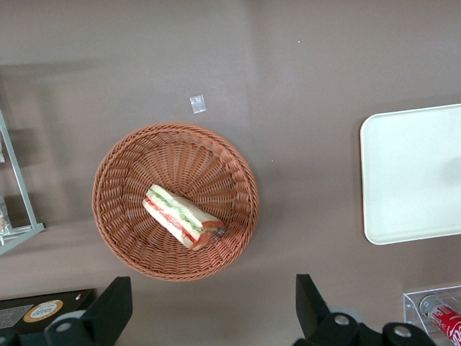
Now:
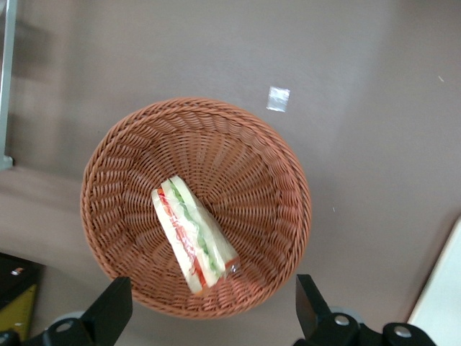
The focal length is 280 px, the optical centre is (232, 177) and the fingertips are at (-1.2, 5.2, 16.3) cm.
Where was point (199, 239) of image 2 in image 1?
[180, 215]
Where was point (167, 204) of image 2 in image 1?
[154, 204]
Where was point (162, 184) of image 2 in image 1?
[146, 194]
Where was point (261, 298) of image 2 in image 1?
[245, 241]
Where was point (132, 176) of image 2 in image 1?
[126, 198]
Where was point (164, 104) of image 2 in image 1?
[122, 141]
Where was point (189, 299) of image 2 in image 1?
[200, 264]
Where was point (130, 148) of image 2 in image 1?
[115, 180]
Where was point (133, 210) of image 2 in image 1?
[136, 221]
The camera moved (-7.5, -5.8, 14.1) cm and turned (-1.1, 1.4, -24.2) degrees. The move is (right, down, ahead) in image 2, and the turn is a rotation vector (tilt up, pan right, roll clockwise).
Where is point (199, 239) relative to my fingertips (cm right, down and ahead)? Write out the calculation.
Match in image 1: (180, 215)
Lens distortion: small
Without the rotation = (180, 215) rotated by (1.1, -1.4, 24.2) degrees = (163, 184)
Parallax in y = 184 - 239 = -55 px
Pixels from centre = 184 - 177 = 7 px
Depth = (focal length * move down - pixels from centre * move ahead) / parallax = (280 * (-5.8) - 7 * 14.1) / (-55) = (-1624 - 98.7) / (-55) = -1722.7 / (-55) = 31.3 cm
Right of the camera = (x - centre x) * depth / focal length = (199 - 232) * 31.3 / 280 = -3.7 cm
Down from the camera = (y - centre y) * depth / focal length = (239 - 177) * 31.3 / 280 = 6.9 cm
Offset = (right, down, depth) - fingertips = (-3.7, 6.9, 31.3) - (-1.2, 5.2, 16.3) = (-2.5, 1.7, 15.0) cm
Between the fingers? no
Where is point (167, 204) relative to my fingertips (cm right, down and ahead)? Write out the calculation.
Match in image 1: (154, 204)
Lens distortion: small
Without the rotation = (154, 204) rotated by (1.1, -1.4, 24.2) degrees = (144, 163)
Parallax in y = 163 - 204 = -41 px
Pixels from centre = 163 - 177 = -14 px
Depth = (focal length * move down - pixels from centre * move ahead) / parallax = (280 * (-5.8) - (-14) * 14.1) / (-41) = (-1624 - (-197.4)) / (-41) = -1426.6 / (-41) = 34.8 cm
Right of the camera = (x - centre x) * depth / focal length = (167 - 232) * 34.8 / 280 = -8.1 cm
Down from the camera = (y - centre y) * depth / focal length = (204 - 177) * 34.8 / 280 = 3.4 cm
Offset = (right, down, depth) - fingertips = (-8.1, 3.4, 34.8) - (-1.2, 5.2, 16.3) = (-6.9, -1.8, 18.5) cm
Between the fingers? no
